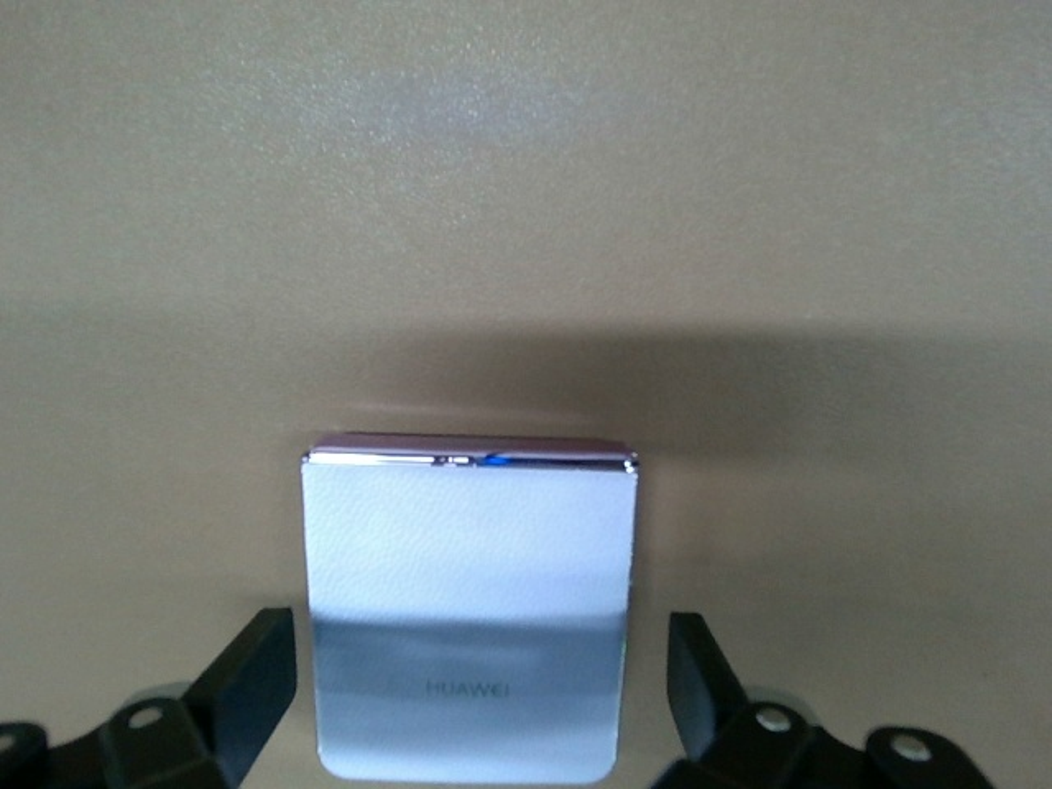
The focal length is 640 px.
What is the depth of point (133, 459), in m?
0.158
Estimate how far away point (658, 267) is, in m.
0.143
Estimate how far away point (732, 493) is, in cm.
15.3
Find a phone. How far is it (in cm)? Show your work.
Position in the image: (469, 559)
Opposite edges: (309, 605), (624, 614)
Size in pixels = sqrt((624 - 309)^2 + (614 - 605)^2) = 315 px
Physical size ≈ 7.1 cm
Depth = focal length * physical size / size in pixels = 640 * 7.1 / 315 = 14.4 cm
